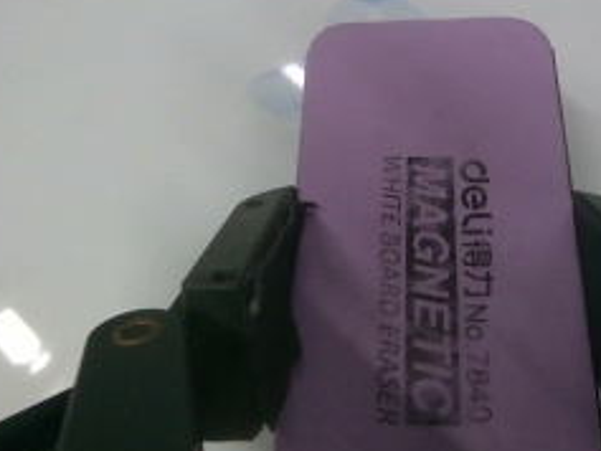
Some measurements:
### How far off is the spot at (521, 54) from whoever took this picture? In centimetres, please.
About 8.9cm.

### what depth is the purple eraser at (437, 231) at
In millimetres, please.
83mm from the camera.

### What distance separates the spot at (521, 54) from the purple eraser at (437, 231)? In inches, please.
1.4in

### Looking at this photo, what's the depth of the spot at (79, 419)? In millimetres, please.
Depth: 57mm.

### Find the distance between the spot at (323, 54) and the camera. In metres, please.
About 0.097m from the camera.

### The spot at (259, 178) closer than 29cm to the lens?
yes

